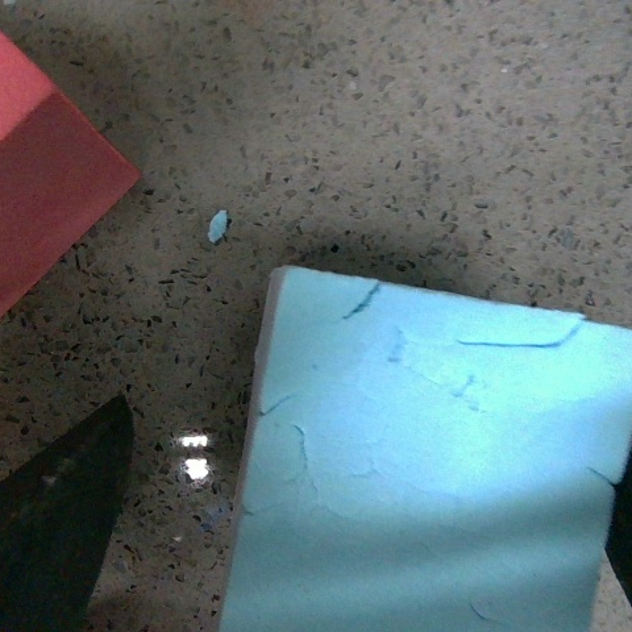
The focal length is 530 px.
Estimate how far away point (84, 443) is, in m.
0.08
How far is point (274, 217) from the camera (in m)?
0.13
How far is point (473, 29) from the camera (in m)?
0.13
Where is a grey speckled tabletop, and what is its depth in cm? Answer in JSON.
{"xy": [472, 158], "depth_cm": 13.5}
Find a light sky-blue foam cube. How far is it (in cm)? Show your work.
Position in the image: (432, 461)
Edge pixels: (244, 447), (612, 505)
Span in pixels = √((612 − 244)² + (505 − 447)²) = 373 px
Physical span ≈ 5.8 cm
Distance = focal length × physical span ÷ span in pixels = 530 × 5.8 ÷ 373 = 8.2 cm
